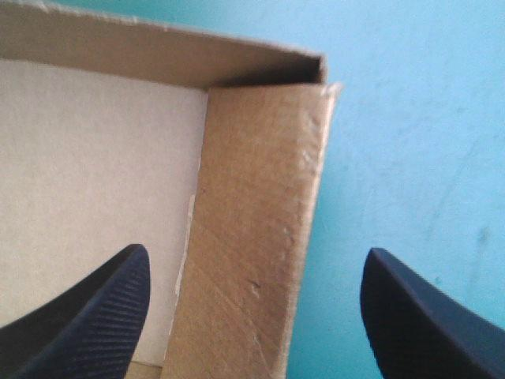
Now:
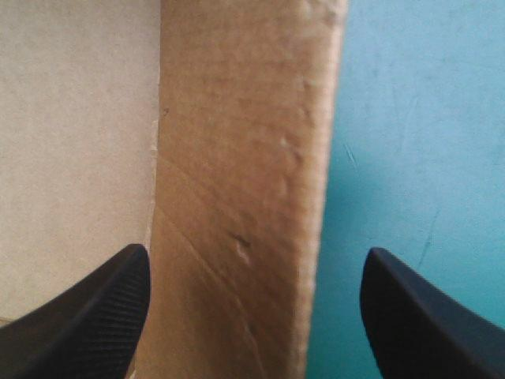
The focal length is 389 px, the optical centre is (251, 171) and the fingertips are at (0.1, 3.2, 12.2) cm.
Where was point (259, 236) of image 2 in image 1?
[266, 281]
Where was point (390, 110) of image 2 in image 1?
[354, 195]
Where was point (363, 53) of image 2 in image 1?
[338, 153]
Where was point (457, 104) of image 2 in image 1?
[402, 195]
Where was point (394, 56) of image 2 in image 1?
[359, 157]
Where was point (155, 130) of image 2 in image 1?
[191, 201]
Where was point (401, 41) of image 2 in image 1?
[365, 147]
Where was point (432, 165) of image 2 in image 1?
[382, 238]
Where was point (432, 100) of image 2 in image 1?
[385, 191]
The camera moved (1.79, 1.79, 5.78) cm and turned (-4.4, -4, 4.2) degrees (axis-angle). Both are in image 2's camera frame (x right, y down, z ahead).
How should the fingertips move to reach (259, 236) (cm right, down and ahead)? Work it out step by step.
In image 1: (266, 281)
Lens distortion: small
Without the rotation = (266, 281) rotated by (4.4, 4, -4.2) degrees = (300, 248)
Shift in x = 300 - 259 = 41 px
Pixels from centre = 300 - 251 = 49 px
Depth = (focal length * move right - pixels from centre * move ahead) / shift = (389 * 1.79 - 49 * 5.78) / 41 = (696.31 - 283.22) / 41 = 413.09 / 41 = 10.1 cm
Right of the camera = (x - centre x) * depth / focal length = (259 - 251) * 10.1 / 389 = 0.2 cm
Down from the camera = (y - centre y) * depth / focal length = (236 - 171) * 10.1 / 389 = 1.7 cm
Offset = (right, down, depth) - fingertips = (0.2, 1.7, 10.1) - (0.1, 3.2, 12.2) = (0.1, -1.5, -2.1) cm
Between the fingers? no
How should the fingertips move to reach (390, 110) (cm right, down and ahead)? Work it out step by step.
In image 1: (354, 195)
Lens distortion: small
Without the rotation = (354, 195) rotated by (4.4, 4, -4.2) degrees = (384, 157)
Shift in y = 157 - 110 = 47 px
Pixels from centre = 157 - 171 = -14 px
Depth = (focal length * move down - pixels from centre * move ahead) / shift = (389 * 1.79 - (-14) * 5.78) / 47 = (696.31 - (-80.92)) / 47 = 777.23 / 47 = 16.5 cm
Right of the camera = (x - centre x) * depth / focal length = (390 - 251) * 16.5 / 389 = 5.9 cm
Down from the camera = (y - centre y) * depth / focal length = (110 - 171) * 16.5 / 389 = -2.6 cm
Offset = (right, down, depth) - fingertips = (5.9, -2.6, 16.5) - (0.1, 3.2, 12.2) = (5.8, -5.8, 4.3) cm
Between the fingers? no
